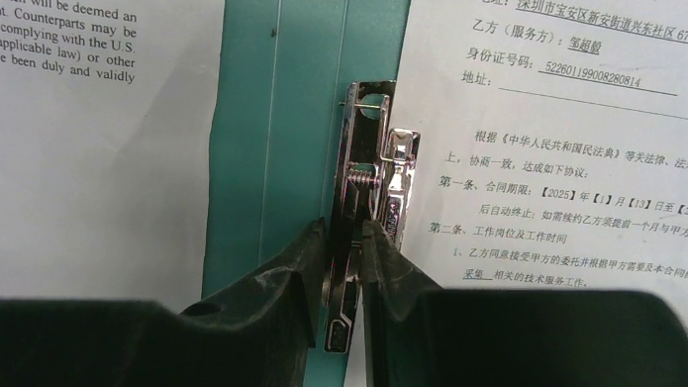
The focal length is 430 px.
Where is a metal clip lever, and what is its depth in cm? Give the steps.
Pixel: (378, 150)
Endpoints: (332, 212), (404, 222)
Apparent size = sqrt((404 - 332)**2 + (222 - 212)**2) = 73 px
Physical size ~ 2.6 cm
Distance from the camera = focal length * physical size / apparent size = 430 * 2.6 / 73 = 15.3 cm
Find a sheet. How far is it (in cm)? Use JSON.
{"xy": [83, 18], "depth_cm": 12.6}
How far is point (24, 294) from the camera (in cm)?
15.0
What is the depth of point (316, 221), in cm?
14.6
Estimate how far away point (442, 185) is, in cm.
15.2
